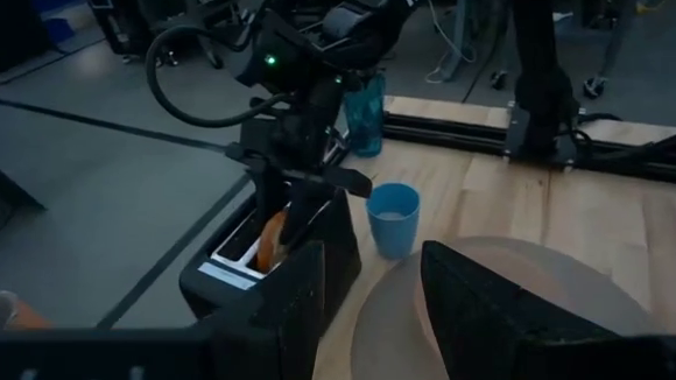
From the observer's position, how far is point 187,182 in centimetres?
224.3

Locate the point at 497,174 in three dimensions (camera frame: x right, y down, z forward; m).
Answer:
(0.301, -0.029, 0.708)

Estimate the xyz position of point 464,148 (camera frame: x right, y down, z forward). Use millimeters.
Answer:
(261, -85, 774)

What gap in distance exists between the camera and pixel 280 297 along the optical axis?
70mm

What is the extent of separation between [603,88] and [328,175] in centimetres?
269.8

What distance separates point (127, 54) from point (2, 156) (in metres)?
1.55

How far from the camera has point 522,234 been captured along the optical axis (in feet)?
1.94

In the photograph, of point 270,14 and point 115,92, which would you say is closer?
point 270,14

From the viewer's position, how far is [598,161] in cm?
66.9

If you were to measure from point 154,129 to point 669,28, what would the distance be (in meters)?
4.14

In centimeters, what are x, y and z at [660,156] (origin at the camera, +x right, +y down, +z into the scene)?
(57.1, -5.9, 65.2)

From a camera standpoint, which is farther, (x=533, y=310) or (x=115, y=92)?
(x=115, y=92)

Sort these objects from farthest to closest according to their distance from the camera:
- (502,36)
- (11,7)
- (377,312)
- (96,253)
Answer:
(11,7) > (502,36) > (96,253) > (377,312)

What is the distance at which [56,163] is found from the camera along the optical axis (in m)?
2.59

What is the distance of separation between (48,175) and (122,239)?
1036mm

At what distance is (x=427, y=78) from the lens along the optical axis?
2.90m

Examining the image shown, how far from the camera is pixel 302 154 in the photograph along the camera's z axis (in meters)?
0.40

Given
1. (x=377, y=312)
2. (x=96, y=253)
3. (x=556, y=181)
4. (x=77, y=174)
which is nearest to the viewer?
(x=377, y=312)

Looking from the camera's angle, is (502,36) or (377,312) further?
(502,36)

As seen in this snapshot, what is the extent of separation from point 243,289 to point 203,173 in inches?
80.82

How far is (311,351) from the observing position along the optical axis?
0.09m

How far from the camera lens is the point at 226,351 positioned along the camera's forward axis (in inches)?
1.53

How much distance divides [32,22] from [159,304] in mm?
4005
